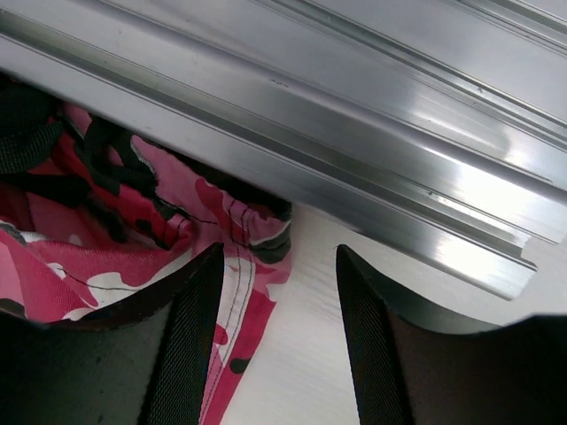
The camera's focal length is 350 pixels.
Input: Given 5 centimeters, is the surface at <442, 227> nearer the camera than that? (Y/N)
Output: N.
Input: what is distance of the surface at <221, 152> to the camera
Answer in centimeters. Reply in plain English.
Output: From the lens, the surface at <221, 152> is about 12.4 centimeters away.
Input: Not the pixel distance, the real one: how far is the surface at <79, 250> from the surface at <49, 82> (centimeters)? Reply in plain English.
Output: The surface at <79, 250> and the surface at <49, 82> sit about 6.7 centimeters from each other.
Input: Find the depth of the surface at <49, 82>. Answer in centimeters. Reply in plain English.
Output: Relative to the camera, the surface at <49, 82> sits at a depth of 13.3 centimeters.
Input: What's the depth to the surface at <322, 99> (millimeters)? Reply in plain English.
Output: The camera is separated from the surface at <322, 99> by 112 millimeters.
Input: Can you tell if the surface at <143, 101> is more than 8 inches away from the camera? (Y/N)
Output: N.
